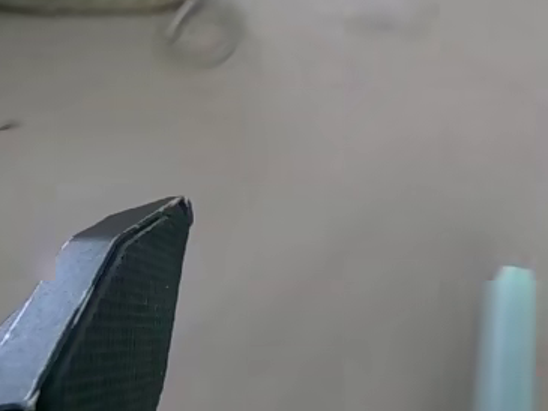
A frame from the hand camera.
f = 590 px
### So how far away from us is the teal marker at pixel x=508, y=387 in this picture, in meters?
0.204 m.

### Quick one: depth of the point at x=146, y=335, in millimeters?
84 mm.

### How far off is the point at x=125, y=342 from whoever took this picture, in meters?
0.076 m.

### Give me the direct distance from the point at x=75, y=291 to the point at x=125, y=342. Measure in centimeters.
1.0 cm.

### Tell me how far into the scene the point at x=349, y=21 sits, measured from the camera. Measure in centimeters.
37.1 cm.

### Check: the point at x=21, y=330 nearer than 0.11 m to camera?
Yes.

